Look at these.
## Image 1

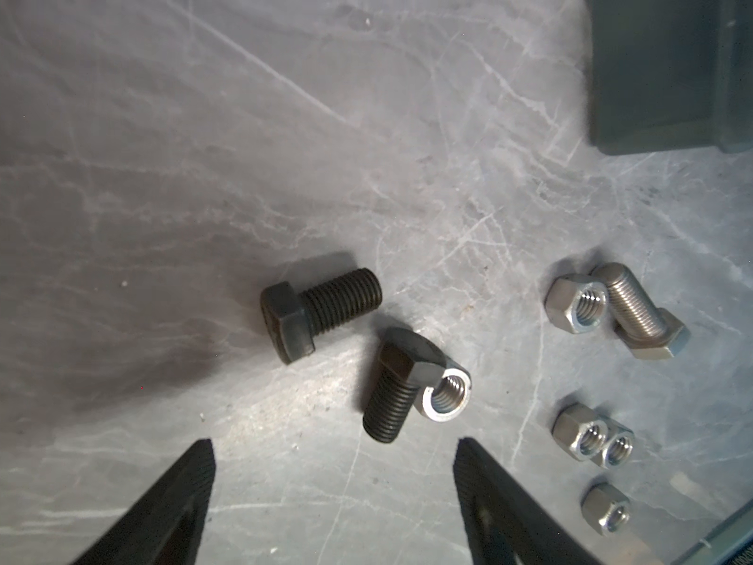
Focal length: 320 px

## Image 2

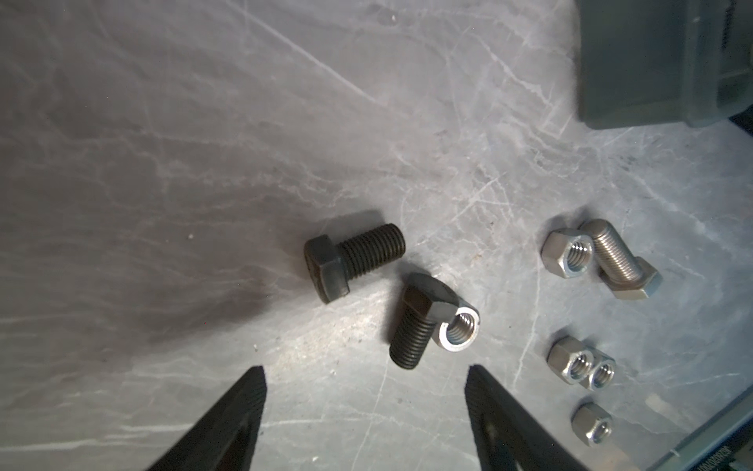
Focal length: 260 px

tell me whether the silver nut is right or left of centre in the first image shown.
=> right
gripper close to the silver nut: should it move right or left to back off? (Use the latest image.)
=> left
